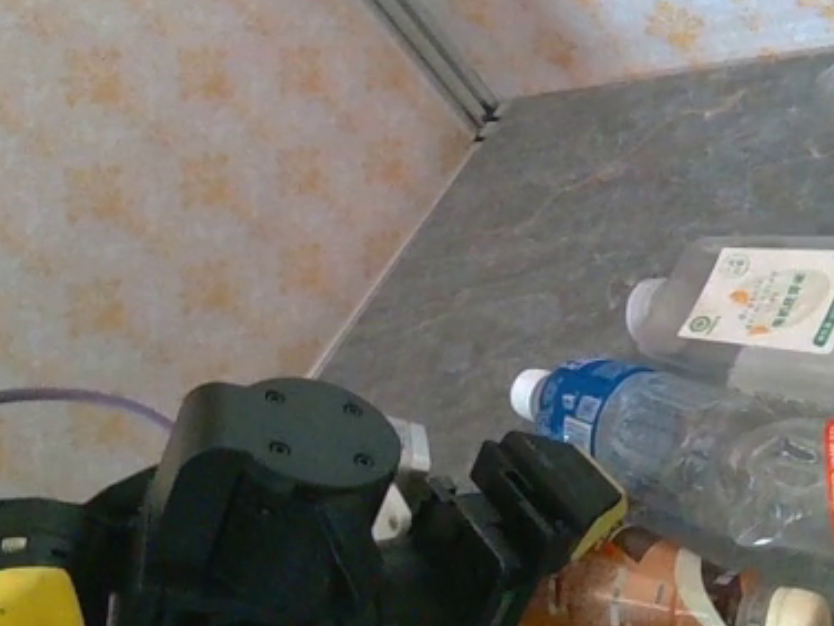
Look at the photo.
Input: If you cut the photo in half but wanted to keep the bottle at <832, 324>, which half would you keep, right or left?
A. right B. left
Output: A.
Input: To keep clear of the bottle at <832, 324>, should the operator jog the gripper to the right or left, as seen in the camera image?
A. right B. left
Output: B.
